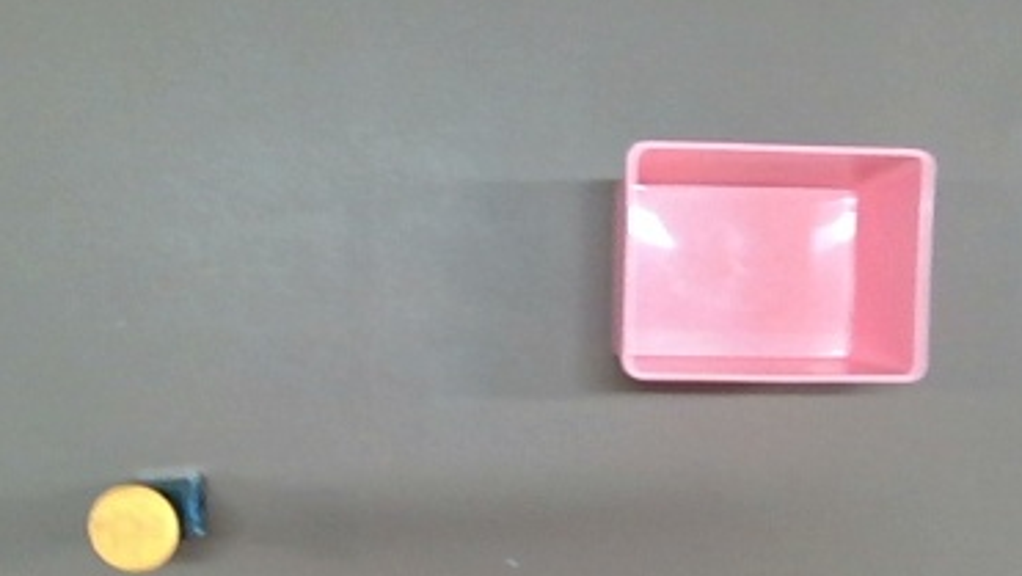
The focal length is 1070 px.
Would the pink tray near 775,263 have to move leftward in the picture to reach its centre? yes
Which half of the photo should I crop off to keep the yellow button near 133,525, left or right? right
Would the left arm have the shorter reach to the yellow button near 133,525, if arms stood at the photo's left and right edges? yes
